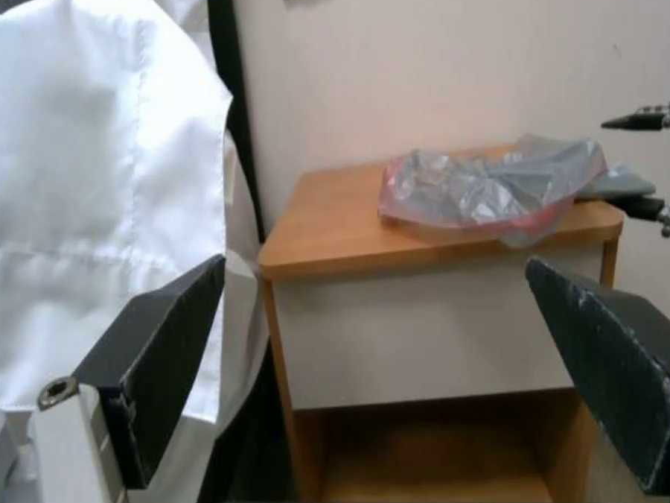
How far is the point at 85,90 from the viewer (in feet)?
0.45

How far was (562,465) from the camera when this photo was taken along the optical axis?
0.51 metres

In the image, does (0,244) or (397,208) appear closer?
(0,244)

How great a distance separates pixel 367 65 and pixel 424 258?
1.223ft

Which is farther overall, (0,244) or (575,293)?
(0,244)

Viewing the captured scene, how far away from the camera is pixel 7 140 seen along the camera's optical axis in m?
0.13

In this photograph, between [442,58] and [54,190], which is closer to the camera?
[54,190]

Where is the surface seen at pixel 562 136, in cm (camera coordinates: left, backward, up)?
(-41.6, -64.6, 15.7)

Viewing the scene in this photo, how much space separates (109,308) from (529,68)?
69.0 centimetres

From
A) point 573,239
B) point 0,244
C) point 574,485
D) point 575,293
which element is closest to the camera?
point 575,293

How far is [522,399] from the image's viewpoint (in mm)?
645

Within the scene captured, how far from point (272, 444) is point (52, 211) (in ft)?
2.25

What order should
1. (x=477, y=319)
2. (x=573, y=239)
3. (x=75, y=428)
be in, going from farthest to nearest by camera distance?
(x=477, y=319) > (x=573, y=239) > (x=75, y=428)

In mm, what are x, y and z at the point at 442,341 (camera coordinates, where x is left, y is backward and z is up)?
(-126, -419, -79)

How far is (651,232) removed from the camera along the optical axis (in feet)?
2.24

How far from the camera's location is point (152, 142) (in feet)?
0.46

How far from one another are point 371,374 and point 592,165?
0.944ft

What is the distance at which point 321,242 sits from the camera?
1.385 feet

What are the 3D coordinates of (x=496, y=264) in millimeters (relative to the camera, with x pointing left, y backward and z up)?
(-174, -383, -11)

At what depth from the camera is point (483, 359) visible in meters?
0.42

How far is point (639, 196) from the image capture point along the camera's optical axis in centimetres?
38.8

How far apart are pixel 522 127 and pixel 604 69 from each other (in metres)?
0.14

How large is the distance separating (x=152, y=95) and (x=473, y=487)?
626 millimetres
